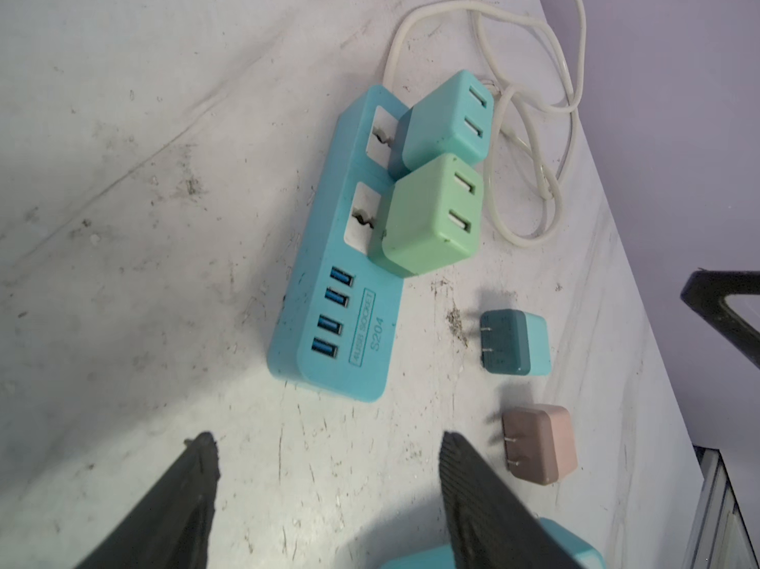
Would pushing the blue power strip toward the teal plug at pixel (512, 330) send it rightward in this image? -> yes
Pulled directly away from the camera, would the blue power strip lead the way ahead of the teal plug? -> no
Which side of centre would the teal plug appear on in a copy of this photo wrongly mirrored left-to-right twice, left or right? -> right
